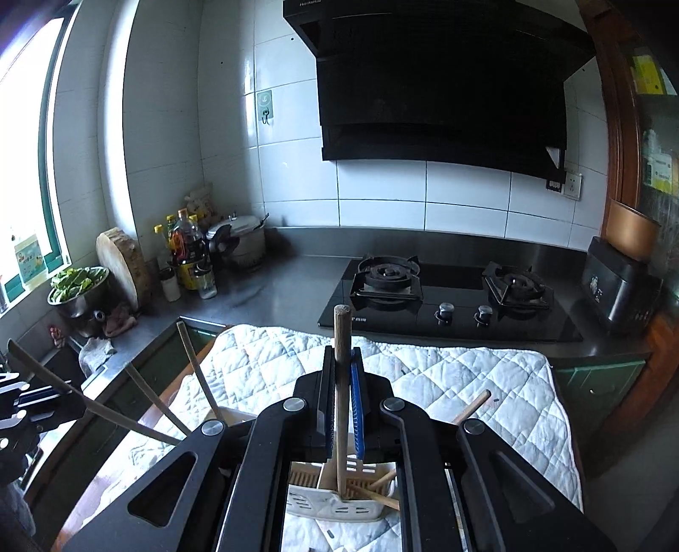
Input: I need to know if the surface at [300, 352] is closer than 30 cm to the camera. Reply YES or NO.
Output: NO.
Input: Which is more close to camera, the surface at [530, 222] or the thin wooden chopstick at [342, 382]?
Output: The thin wooden chopstick at [342, 382].
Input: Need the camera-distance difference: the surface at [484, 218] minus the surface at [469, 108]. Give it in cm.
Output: 23.8 cm.
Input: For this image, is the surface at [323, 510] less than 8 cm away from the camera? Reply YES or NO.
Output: NO.
